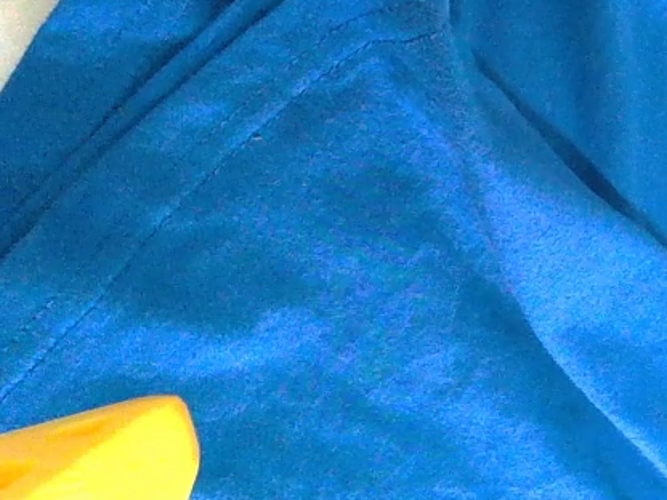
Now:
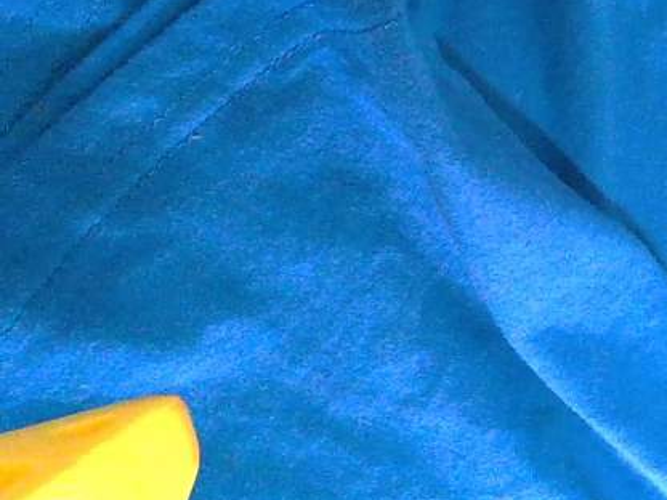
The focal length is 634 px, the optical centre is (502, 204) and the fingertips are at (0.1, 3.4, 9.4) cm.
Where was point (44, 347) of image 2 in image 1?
[122, 326]
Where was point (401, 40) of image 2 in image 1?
[445, 49]
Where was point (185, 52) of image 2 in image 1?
[250, 61]
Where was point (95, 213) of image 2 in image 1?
[167, 206]
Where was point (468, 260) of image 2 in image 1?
[500, 255]
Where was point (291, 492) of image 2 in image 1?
[334, 475]
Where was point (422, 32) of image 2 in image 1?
[462, 44]
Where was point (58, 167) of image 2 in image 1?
[137, 164]
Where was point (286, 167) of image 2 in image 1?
[336, 166]
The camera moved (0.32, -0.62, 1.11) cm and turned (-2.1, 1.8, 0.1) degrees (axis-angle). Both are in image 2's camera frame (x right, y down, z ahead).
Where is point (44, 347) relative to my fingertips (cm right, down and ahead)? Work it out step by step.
Same point in image 1: (122, 326)
Lens distortion: small
With the camera's turn undone = (122, 326) rotated by (2.1, -1.8, -0.1) degrees = (97, 305)
Disparity in x = 97 − 44 = 53 px
Pixels from centre = 97 − 502 = -405 px
Depth = (focal length × move right − pixels from centre × move ahead) ÷ disparity = (634 × 0.32 − (-405) × 1.11) ÷ 53 = (202.88 − (-449.55)) ÷ 53 = 652.43 ÷ 53 = 12.3 cm
Right of the camera = (x − centre x) × depth ÷ focal length = (44 − 502) × 12.3 ÷ 634 = -8.9 cm
Down from the camera = (y − centre y) × depth ÷ focal length = (347 − 204) × 12.3 ÷ 634 = 2.8 cm
From the fingertips = (right, down, depth) − fingertips = (-8.9, 2.8, 12.3) − (0.1, 3.4, 9.4) = (-9.0, -0.6, 2.9) cm
Between the fingers? no
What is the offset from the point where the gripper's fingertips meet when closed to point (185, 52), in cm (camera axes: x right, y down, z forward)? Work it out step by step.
Same point in image 1: (250, 61)
Lens distortion: small
With the camera's turn undone = (250, 61) rotated by (2.1, -1.8, -0.1) degrees = (224, 35)
Disparity in x = 224 − 185 = 39 px
Pixels from centre = 224 − 502 = -278 px
Depth = (focal length × move right − pixels from centre × move ahead) ÷ disparity = (634 × 0.32 − (-278) × 1.11) ÷ 39 = (202.88 − (-308.58)) ÷ 39 = 511.46 ÷ 39 = 13.1 cm
Right of the camera = (x − centre x) × depth ÷ focal length = (185 − 502) × 13.1 ÷ 634 = -6.5 cm
Down from the camera = (y − centre y) × depth ÷ focal length = (52 − 204) × 13.1 ÷ 634 = -3.1 cm
From the fingertips = (right, down, depth) − fingertips = (-6.5, -3.1, 13.1) − (0.1, 3.4, 9.4) = (-6.6, -6.5, 3.7) cm
Between the fingers? no
